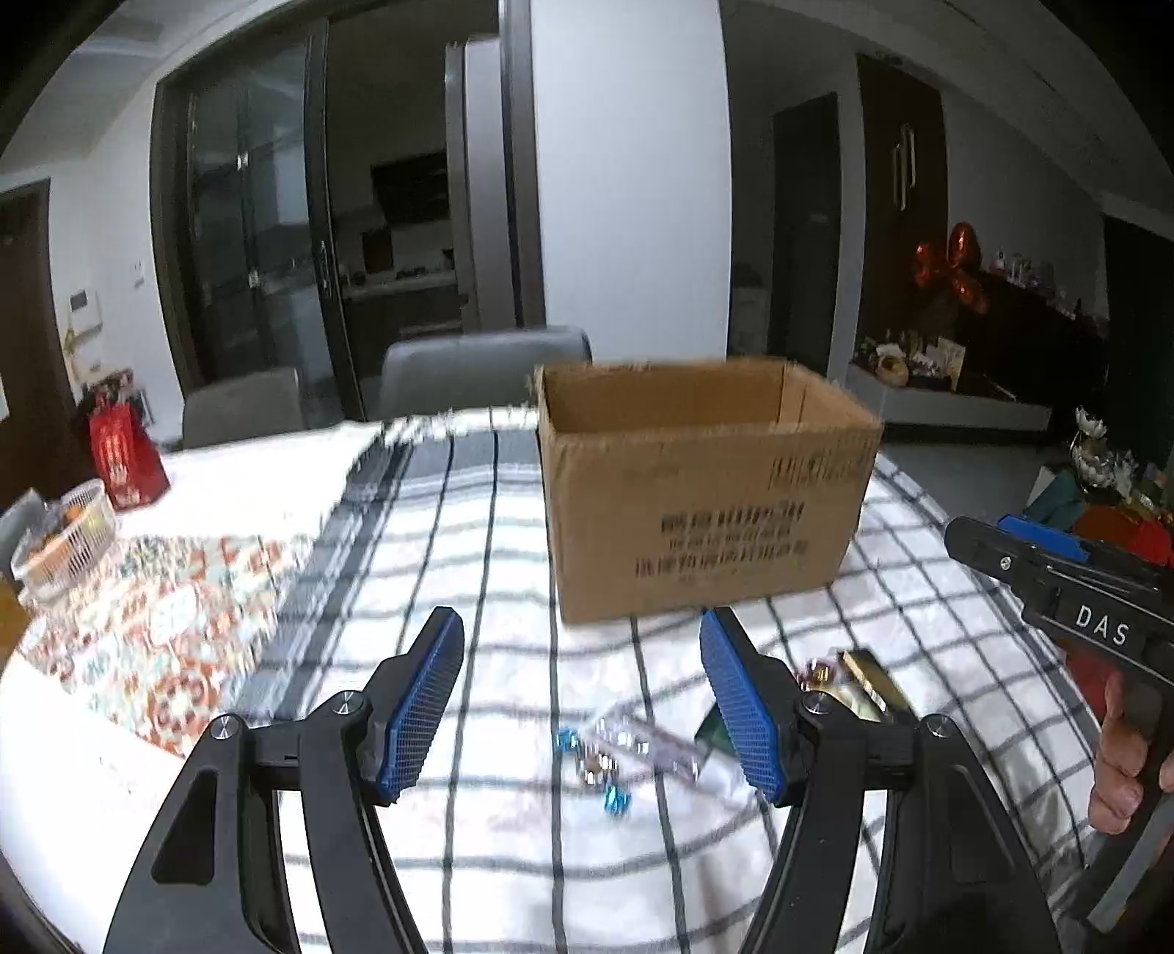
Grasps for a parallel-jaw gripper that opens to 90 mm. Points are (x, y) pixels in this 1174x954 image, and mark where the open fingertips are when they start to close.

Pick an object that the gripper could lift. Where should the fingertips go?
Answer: [[585, 801], [646, 801]]

